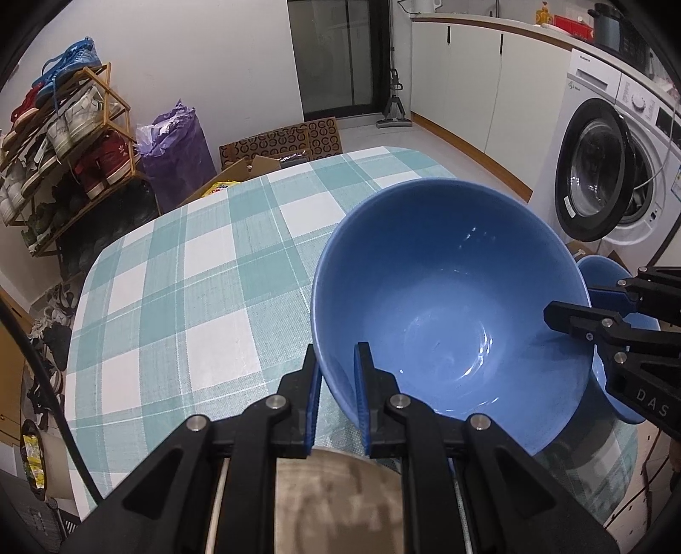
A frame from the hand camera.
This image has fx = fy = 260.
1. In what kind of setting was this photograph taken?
A room inside a home
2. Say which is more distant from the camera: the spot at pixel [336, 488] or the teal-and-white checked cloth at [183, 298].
The teal-and-white checked cloth at [183, 298]
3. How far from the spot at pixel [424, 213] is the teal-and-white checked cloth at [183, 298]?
27.6 centimeters
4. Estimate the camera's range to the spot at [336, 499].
14.3 centimeters
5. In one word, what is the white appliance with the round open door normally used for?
Laundry
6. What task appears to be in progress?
Handling a blue bowl with grippers
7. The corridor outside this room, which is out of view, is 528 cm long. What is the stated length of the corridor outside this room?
The corridor is stated to be 528 cm long.
